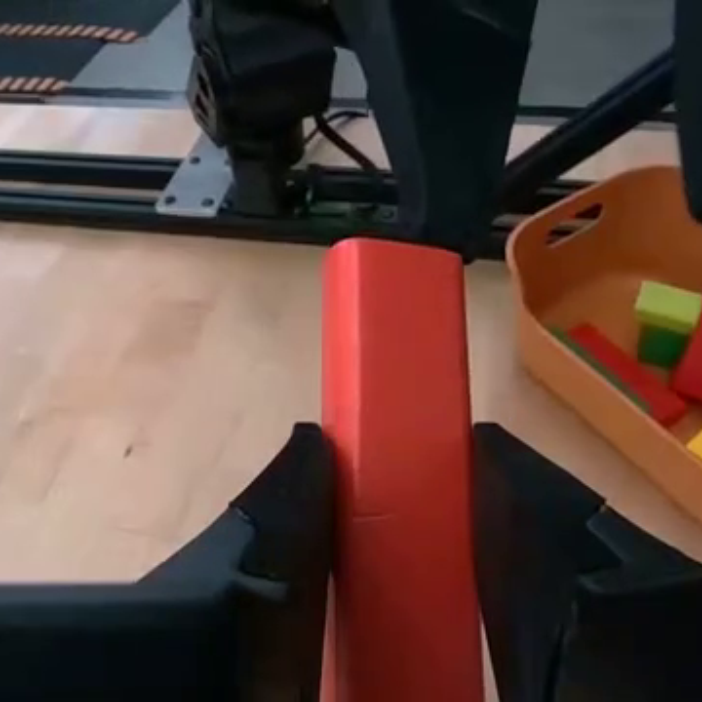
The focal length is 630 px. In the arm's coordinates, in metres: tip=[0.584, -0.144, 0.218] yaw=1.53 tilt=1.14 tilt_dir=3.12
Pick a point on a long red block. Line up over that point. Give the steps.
Long red block: at (396, 408)
Going straight down, the gripper lands at: (385, 467)
Gap right in the picture: about 0.002 m
Gap up in the picture: about 0.001 m
Picture right, in the arm's axes = (cos(yaw), sin(yaw)) = (cos(1.53), sin(1.53)) = (0.041, 0.999)
Picture up, in the arm's axes = (-sin(yaw), cos(yaw)) = (-0.999, 0.041)
Move = gap right * picture right + gap up * picture up = 0.002 * (0.041, 0.999) + 0.001 * (-0.999, 0.041) = (-0.001, 0.002) m
New position = tip + move = (0.584, -0.144) + (-0.001, 0.002) = (0.583, -0.142) m
Distance to move = sqrt((-0.001)^2 + 0.002^2) = 0.002 m
Lined up to begin with (within 0.02 m)? 0.002 < 0.02, so yes
